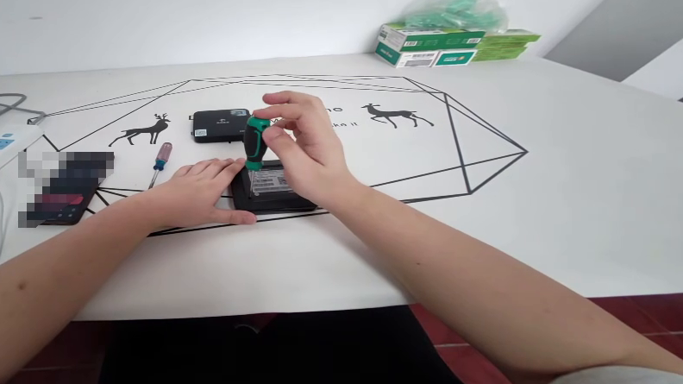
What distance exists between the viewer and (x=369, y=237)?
0.29 meters

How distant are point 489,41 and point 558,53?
1.258 ft

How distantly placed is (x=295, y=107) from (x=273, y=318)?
0.69m

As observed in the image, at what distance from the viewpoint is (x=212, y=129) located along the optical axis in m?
0.41

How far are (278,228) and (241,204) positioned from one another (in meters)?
0.06

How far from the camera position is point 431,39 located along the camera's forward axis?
0.73m

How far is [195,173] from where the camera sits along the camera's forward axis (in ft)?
1.06

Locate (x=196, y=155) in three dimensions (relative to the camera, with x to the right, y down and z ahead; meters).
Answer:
(-0.218, -0.071, 0.386)

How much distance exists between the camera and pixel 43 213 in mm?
241

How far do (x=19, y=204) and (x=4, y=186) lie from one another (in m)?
0.06

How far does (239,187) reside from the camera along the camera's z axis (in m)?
0.34

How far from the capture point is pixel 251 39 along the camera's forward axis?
90.3 cm

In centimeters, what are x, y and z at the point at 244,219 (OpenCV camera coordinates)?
(-10.9, 4.6, 32.0)

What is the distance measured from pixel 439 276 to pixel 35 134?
2.118ft

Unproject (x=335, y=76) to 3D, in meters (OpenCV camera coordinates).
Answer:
(-0.004, -0.359, 0.658)

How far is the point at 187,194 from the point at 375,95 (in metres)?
0.53

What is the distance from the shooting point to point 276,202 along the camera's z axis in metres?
0.35

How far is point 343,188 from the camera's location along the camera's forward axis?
0.868 feet

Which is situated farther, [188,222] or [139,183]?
[139,183]
